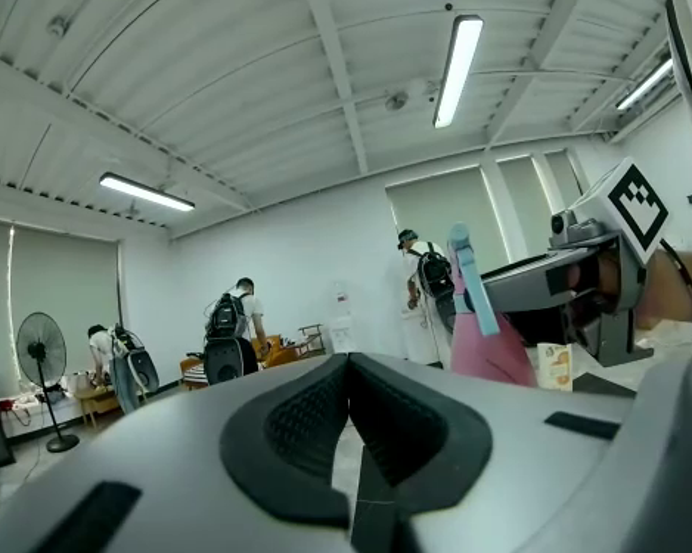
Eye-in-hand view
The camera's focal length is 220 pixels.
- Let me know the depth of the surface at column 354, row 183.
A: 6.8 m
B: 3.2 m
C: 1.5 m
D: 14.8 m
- B
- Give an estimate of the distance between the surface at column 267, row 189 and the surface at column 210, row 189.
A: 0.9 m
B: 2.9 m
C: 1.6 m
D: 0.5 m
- A
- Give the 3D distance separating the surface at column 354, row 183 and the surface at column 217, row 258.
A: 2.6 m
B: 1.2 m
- A
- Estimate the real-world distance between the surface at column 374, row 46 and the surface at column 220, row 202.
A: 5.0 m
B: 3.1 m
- B
